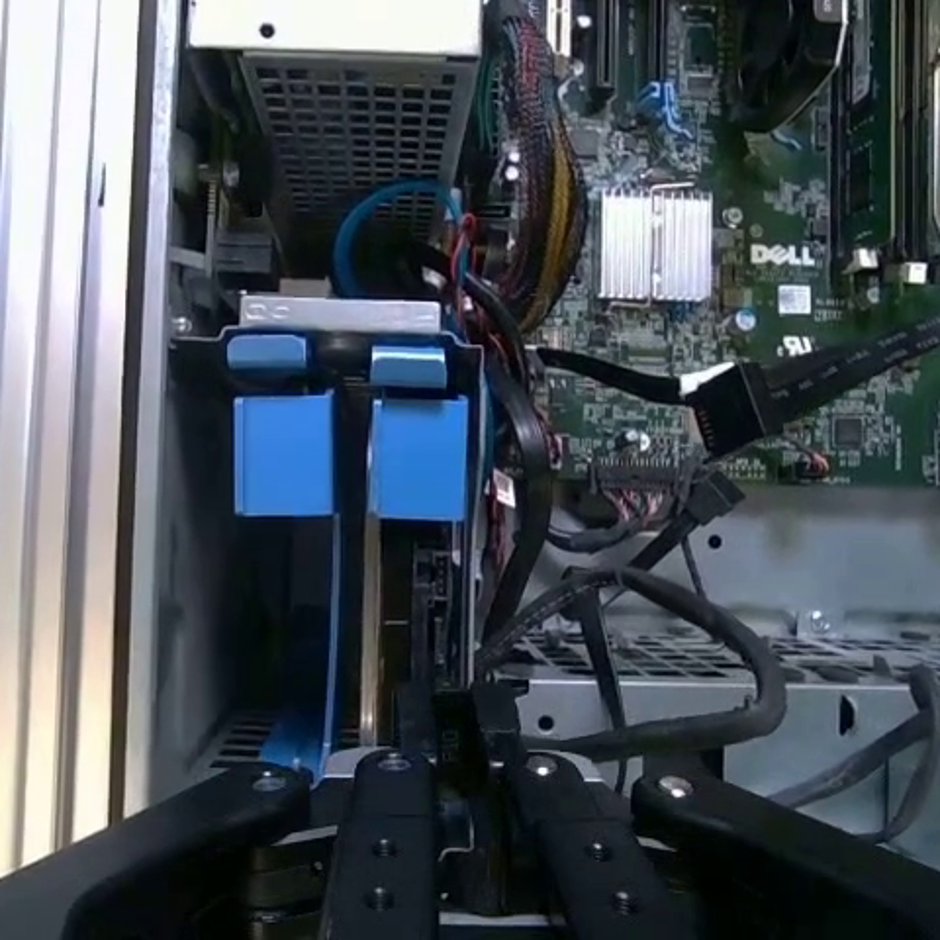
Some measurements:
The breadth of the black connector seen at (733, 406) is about 13 millimetres.
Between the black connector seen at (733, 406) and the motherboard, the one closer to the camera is the black connector.
